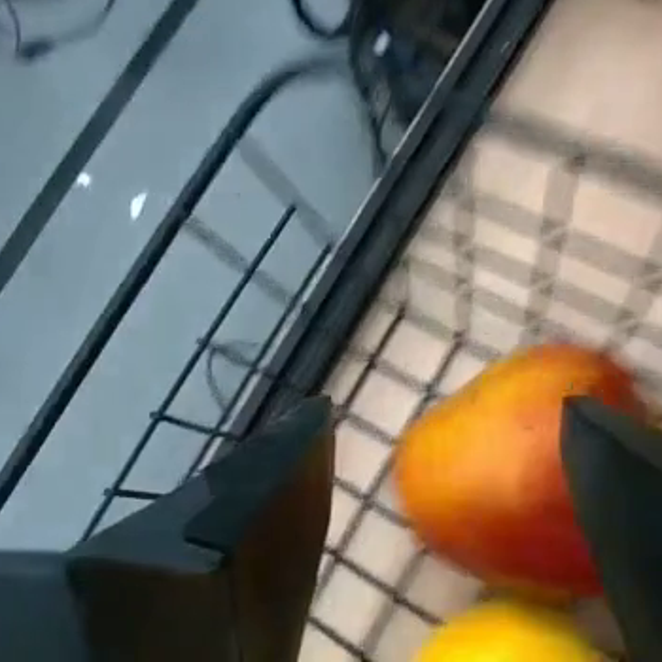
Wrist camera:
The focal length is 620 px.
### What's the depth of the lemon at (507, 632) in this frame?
18.0cm.

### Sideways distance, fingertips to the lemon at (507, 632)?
2.3cm right or so.

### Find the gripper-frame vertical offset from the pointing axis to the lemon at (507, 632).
9.1cm down.

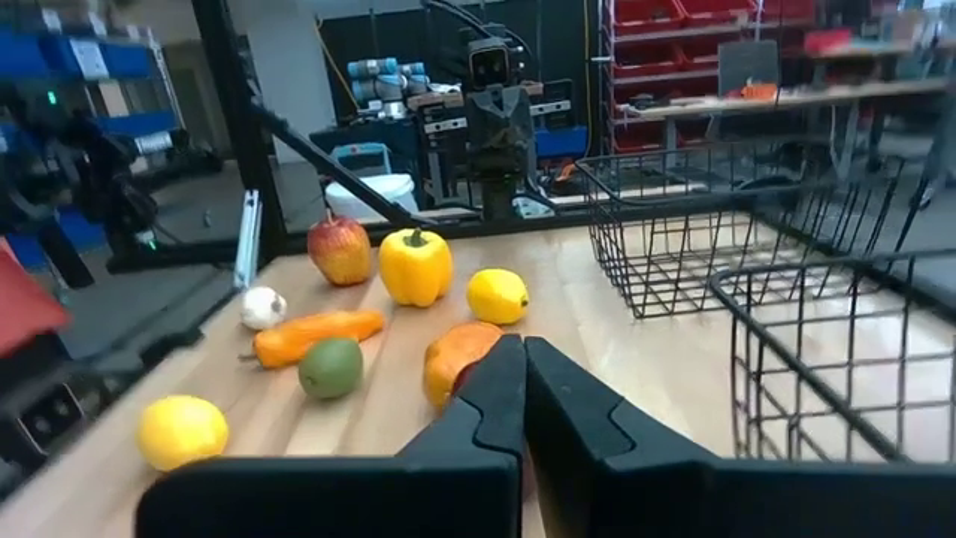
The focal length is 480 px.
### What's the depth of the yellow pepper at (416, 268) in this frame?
50.5cm.

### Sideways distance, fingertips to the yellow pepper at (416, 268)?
8.1cm left or so.

